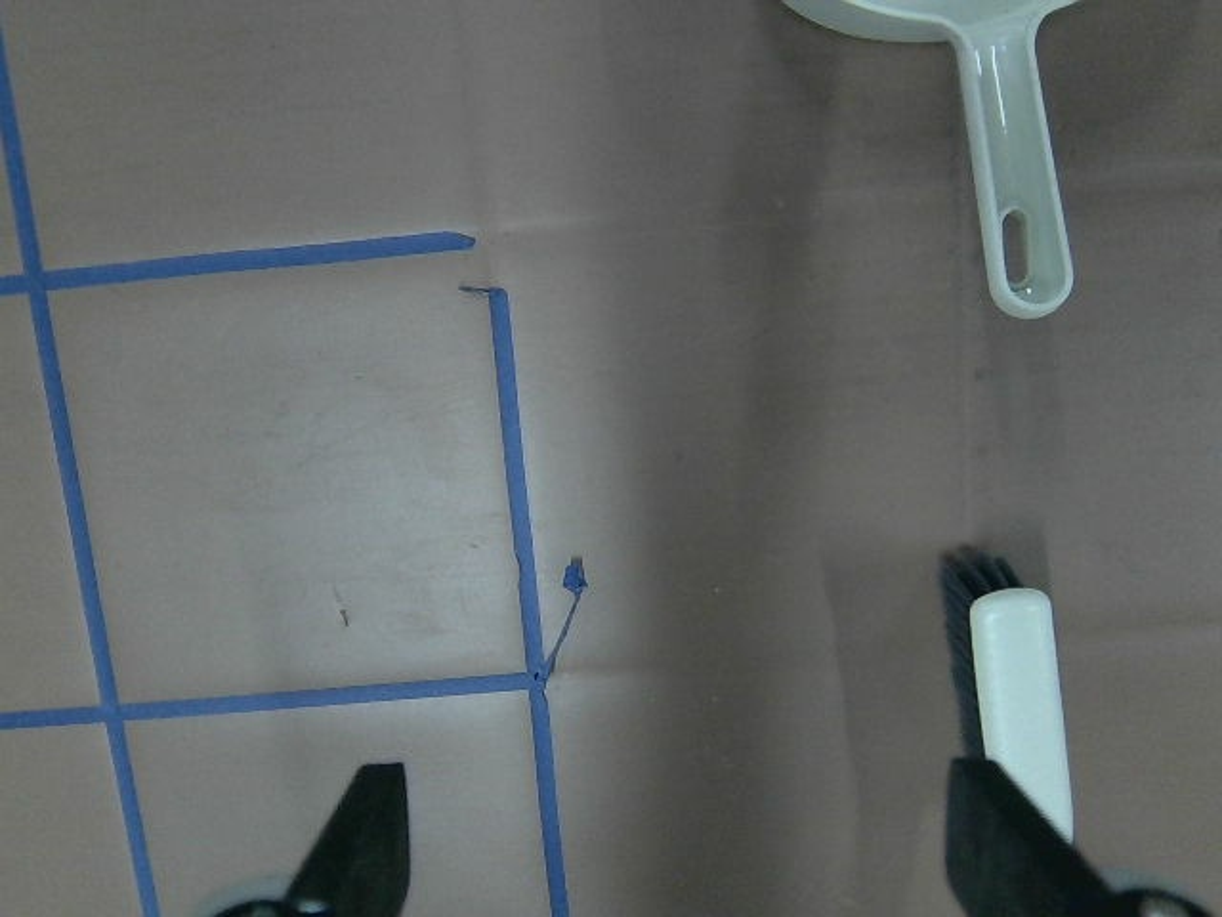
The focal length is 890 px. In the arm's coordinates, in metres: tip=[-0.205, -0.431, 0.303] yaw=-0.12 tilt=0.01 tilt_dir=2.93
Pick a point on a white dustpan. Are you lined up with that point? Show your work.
White dustpan: pixel (990, 33)
Spot straight below the gripper: (650, 503)
Offset right in the image: about 0.148 m
Offset up in the image: about 0.211 m
Image right, in the arm's axes = (cos(yaw), sin(yaw)) = (cos(-0.12), sin(-0.12)) = (0.993, -0.120)
Image up, in the arm's axes = (-sin(yaw), cos(yaw)) = (0.120, 0.993)
Move = offset right * image right + offset up * image up = 0.148 * (0.993, -0.120) + 0.211 * (0.120, 0.993) = (0.172, 0.192) m
New position = tip + move = (-0.205, -0.431) + (0.172, 0.192) = (-0.033, -0.239) m
Length of the move = sqrt(0.172^2 + 0.192^2) = 0.258 m
Lined up (within 0.02 m)? 0.258 >= 0.02, so no
